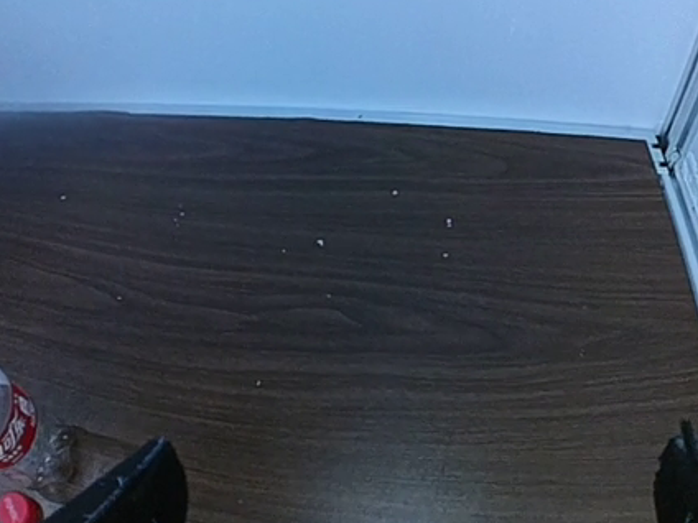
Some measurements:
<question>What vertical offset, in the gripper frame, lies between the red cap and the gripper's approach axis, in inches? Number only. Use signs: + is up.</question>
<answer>-9.2</answer>
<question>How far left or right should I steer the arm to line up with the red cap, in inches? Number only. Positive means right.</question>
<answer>-10.9</answer>
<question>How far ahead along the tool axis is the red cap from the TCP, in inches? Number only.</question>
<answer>3.8</answer>
